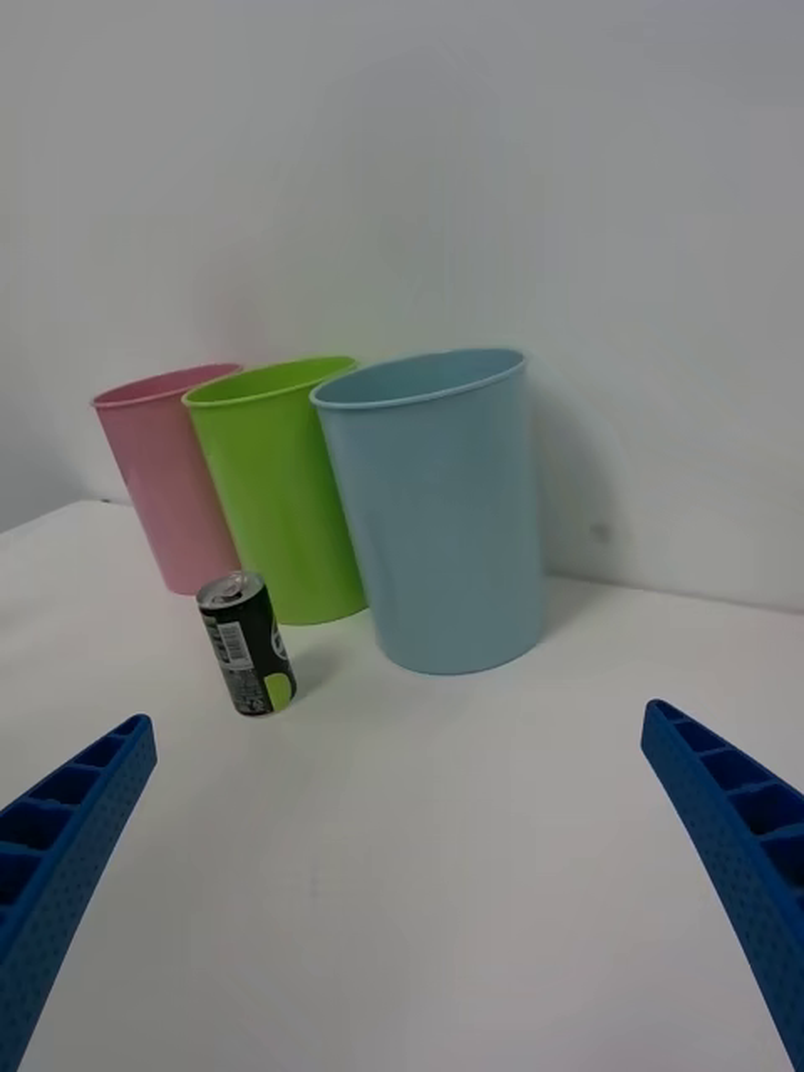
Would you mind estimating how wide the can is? I'd say 0.049 m.
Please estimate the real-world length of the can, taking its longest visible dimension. Around 0.112 m long.
